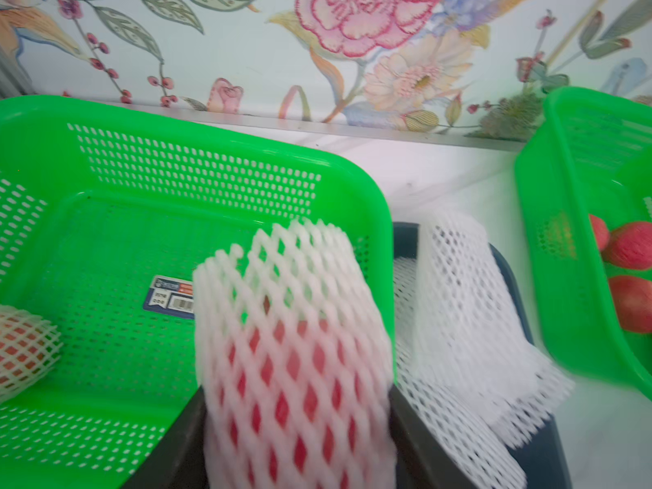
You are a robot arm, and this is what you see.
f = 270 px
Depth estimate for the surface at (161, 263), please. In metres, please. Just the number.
0.275
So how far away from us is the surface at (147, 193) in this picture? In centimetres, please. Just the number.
29.1
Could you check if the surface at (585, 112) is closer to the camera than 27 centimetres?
No
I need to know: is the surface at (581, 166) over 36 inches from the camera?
No
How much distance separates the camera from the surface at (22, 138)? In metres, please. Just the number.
0.223
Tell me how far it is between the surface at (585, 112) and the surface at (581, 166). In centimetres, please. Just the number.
9.4
